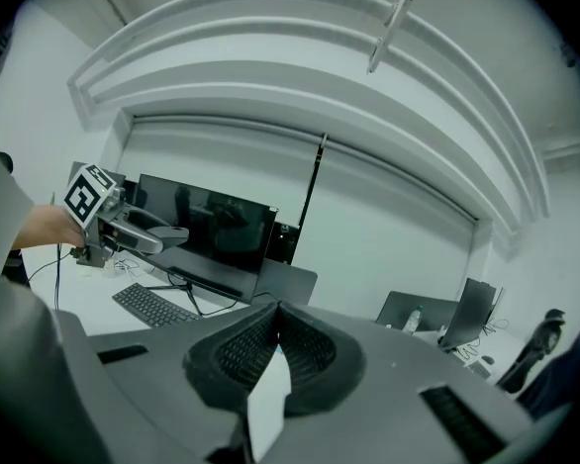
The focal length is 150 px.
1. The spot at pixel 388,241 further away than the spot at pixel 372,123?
yep
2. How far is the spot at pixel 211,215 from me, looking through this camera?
~18.5 inches
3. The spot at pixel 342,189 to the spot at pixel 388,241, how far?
~18.9 inches
